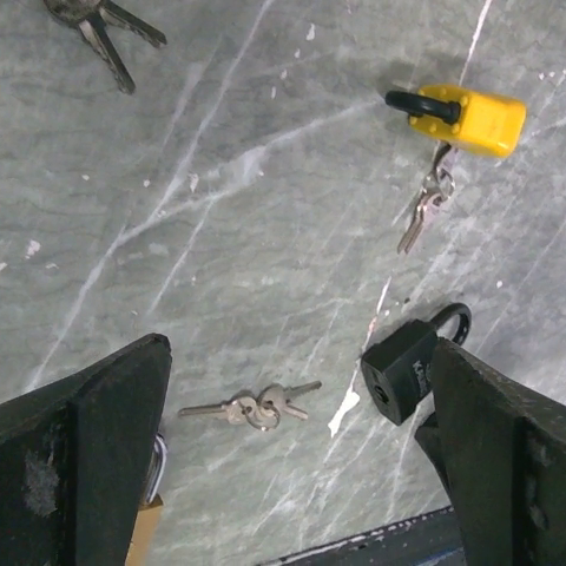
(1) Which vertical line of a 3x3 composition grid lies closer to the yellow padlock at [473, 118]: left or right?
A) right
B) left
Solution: A) right
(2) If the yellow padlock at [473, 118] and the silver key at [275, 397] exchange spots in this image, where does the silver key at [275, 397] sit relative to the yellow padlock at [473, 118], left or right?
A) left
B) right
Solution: B) right
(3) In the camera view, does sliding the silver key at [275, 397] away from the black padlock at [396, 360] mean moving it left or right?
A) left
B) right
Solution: A) left
